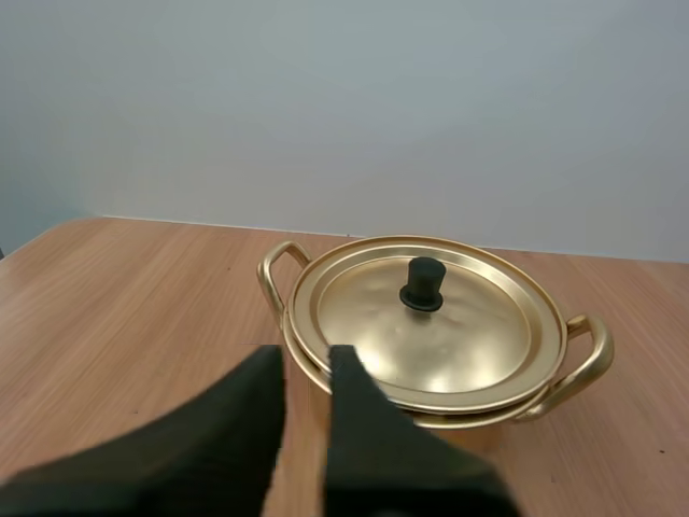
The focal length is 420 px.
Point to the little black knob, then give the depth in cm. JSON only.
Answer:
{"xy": [423, 283], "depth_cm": 24.1}

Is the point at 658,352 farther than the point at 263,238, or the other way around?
the point at 263,238

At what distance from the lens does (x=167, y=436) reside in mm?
67

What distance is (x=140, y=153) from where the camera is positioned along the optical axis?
1.514ft

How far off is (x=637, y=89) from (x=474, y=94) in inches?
6.26

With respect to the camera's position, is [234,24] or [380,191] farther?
[380,191]

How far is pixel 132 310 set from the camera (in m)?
0.352

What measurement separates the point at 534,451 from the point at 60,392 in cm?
30.9

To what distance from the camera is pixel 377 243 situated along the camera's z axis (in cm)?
31.2

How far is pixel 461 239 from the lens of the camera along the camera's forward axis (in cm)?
49.7

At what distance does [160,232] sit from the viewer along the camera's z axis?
1.572 feet

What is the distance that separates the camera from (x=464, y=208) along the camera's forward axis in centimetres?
47.8

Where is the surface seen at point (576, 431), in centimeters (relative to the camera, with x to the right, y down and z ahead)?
(14.9, 11.5, 27.5)

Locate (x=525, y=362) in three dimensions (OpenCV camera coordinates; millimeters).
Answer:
(96, 58, 230)

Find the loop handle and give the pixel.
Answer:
(276, 269)

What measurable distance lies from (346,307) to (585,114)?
33.9cm

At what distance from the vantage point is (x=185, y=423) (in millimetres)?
73

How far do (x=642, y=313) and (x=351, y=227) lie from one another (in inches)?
12.20

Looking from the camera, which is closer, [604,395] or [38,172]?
[604,395]
